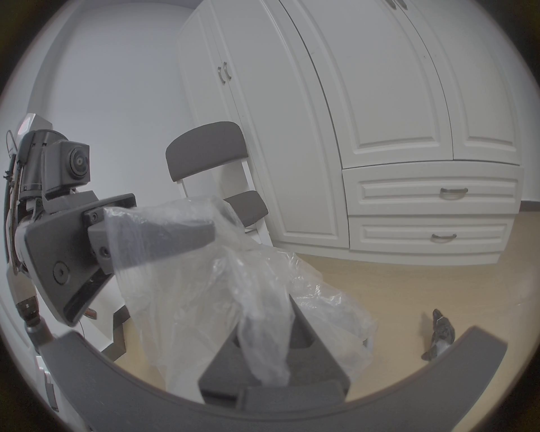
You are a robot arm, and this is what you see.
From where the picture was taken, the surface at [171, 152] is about 57.2 cm away.
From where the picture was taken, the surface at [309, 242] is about 73.9 cm away.
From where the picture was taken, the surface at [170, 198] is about 86.8 cm away.
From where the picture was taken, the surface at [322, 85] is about 37.5 cm away.
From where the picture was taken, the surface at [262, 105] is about 52.9 cm away.
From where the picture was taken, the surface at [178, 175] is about 60.0 cm away.
